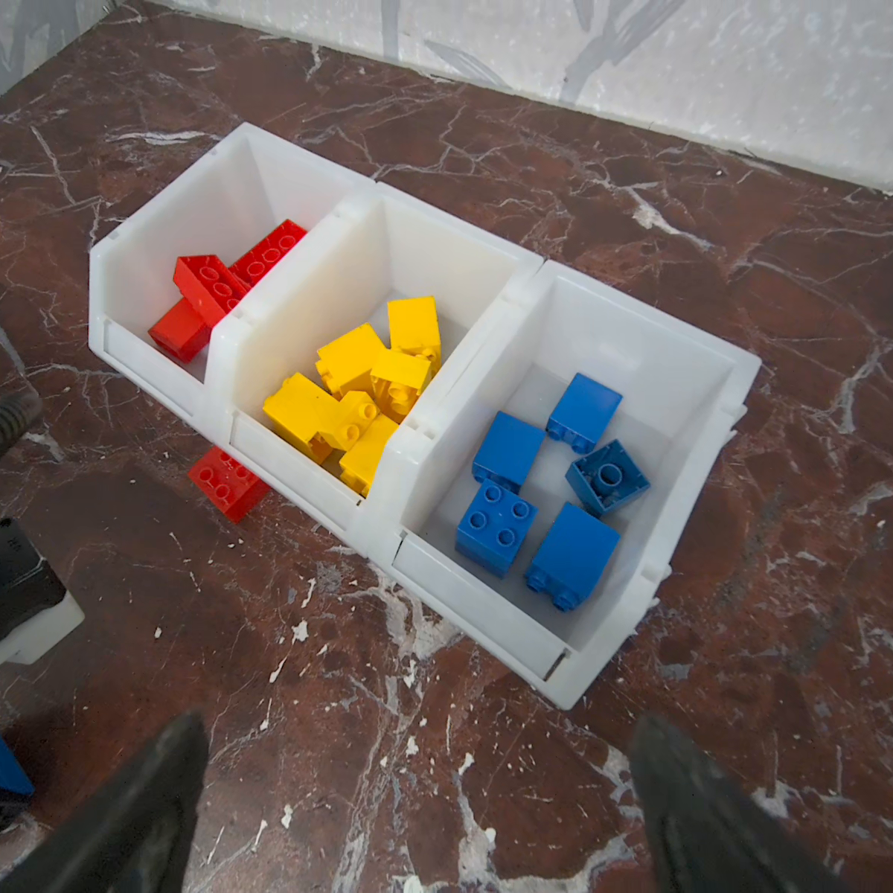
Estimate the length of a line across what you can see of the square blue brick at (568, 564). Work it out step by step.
Real size ≈ 4.4 cm
Edges: (551, 595), (595, 518)
Size in the image = sqrt((595 - 551)^2 + (595 - 518)^2) = 89 px
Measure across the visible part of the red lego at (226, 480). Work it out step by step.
Real size ≈ 4.5 cm
Edges: (202, 457), (252, 506)
Size in the image = sqrt((252 - 202)^2 + (506 - 457)^2) = 70 px
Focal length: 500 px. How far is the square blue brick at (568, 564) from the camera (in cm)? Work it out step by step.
Distance = focal length * real size / size in the image = 500 * 4.4 / 89 = 24.7 cm
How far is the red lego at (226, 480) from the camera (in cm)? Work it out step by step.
Distance = focal length * real size / size in the image = 500 * 4.5 / 70 = 32.1 cm
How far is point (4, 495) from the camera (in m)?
0.334
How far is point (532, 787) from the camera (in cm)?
24.6
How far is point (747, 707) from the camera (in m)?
0.255
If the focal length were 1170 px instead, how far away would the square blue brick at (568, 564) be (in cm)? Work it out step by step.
Distance = focal length * real size / size in the image = 1170 * 4.4 / 89 = 57.8 cm
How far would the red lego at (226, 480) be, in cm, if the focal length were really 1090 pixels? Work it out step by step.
Distance = focal length * real size / size in the image = 1090 * 4.5 / 70 = 70.1 cm
